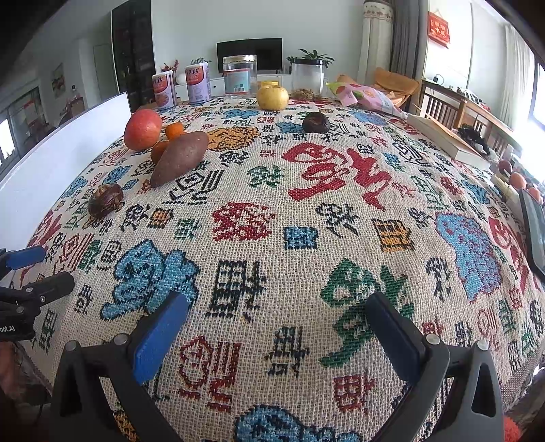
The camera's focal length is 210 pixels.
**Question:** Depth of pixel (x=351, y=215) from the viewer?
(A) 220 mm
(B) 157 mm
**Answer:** B

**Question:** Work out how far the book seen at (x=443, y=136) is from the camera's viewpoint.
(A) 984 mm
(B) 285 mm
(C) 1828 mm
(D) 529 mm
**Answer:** B

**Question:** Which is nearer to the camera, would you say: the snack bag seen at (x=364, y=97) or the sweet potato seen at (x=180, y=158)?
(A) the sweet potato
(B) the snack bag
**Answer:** A

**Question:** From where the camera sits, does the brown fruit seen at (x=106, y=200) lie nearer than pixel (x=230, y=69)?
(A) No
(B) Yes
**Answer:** B

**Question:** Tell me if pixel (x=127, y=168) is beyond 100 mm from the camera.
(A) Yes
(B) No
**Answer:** A

